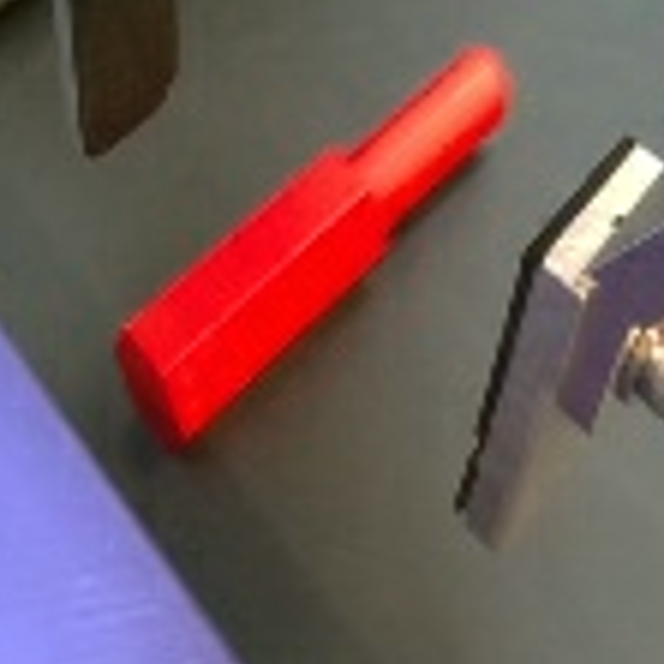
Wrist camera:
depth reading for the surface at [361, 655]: 0.165 m
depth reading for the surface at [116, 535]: 0.112 m
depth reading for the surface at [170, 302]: 0.176 m
